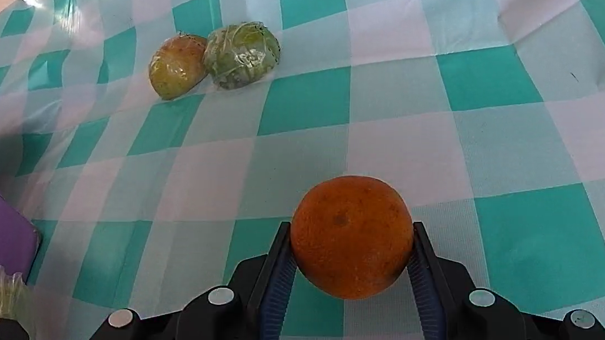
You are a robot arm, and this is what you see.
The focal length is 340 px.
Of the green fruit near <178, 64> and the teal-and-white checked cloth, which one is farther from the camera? the green fruit
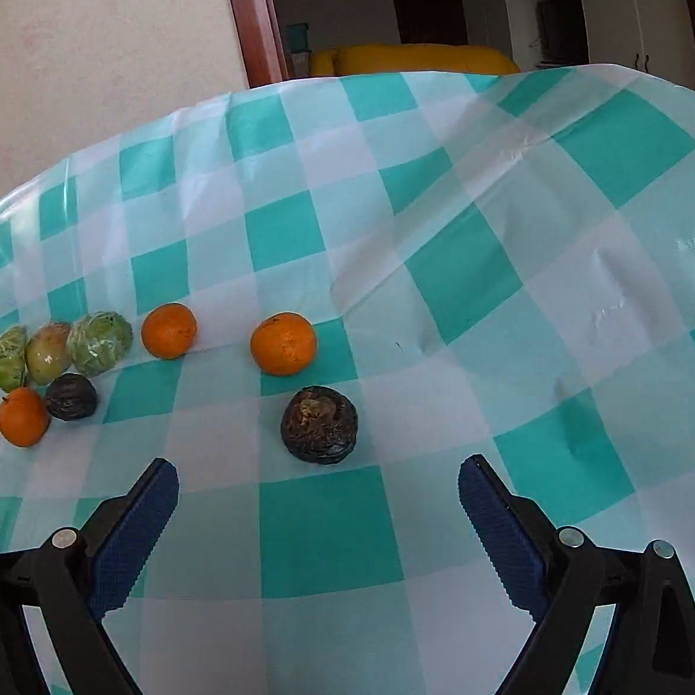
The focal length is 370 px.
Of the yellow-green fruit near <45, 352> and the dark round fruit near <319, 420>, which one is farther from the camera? the yellow-green fruit
